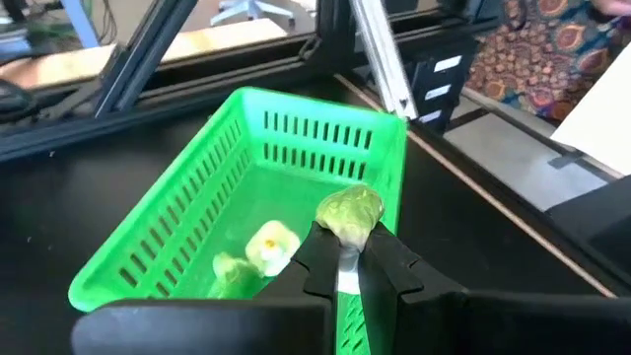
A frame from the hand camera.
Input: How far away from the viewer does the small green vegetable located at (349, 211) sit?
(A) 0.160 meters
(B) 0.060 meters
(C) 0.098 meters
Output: C
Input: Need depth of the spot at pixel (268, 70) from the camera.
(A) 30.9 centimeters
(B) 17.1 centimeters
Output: A
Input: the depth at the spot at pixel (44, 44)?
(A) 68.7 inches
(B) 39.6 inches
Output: A
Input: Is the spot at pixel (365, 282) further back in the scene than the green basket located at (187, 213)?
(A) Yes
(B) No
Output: B
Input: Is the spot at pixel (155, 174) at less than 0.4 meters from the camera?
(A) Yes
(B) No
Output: A
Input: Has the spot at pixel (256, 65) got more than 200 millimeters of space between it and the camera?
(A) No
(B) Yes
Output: B
